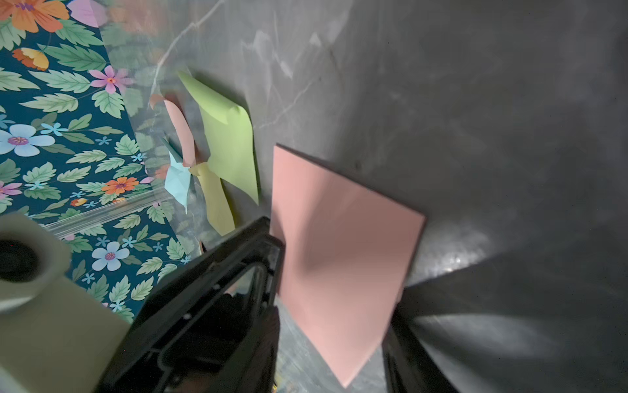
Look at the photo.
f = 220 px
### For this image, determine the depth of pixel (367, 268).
8.8 centimetres

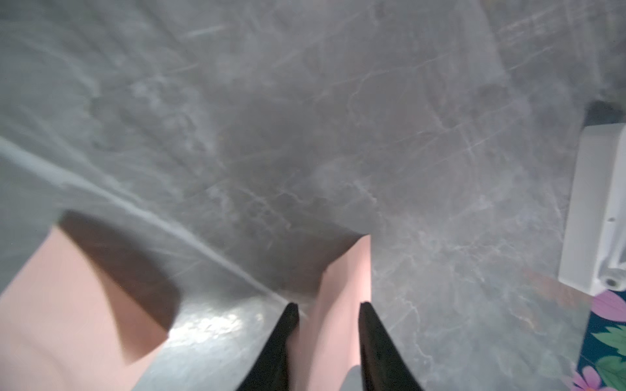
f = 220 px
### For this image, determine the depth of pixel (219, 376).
10.5 centimetres

